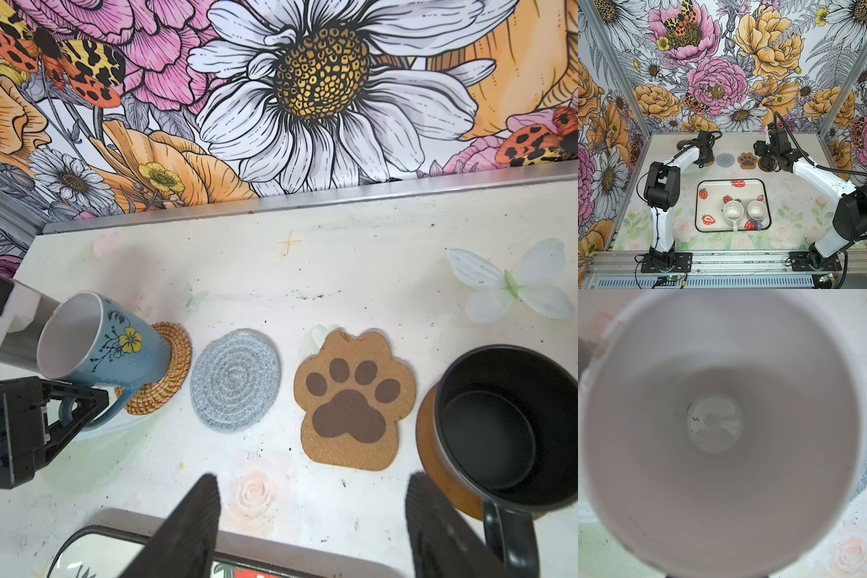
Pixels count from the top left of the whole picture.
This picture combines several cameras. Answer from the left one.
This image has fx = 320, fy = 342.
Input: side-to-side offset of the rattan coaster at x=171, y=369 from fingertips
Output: Left by 164 mm
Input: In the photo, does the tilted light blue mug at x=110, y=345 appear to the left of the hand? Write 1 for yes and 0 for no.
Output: 1
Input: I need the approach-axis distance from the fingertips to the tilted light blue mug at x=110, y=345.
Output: 190 mm
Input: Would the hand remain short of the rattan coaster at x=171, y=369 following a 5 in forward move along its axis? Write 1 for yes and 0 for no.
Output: 1
